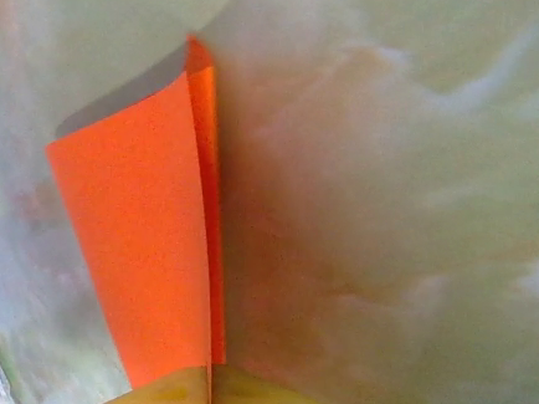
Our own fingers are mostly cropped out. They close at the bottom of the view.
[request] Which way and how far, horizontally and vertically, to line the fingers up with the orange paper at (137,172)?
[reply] Left 0.6 inches, up 1.2 inches
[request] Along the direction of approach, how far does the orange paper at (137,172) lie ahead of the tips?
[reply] ~1.5 inches
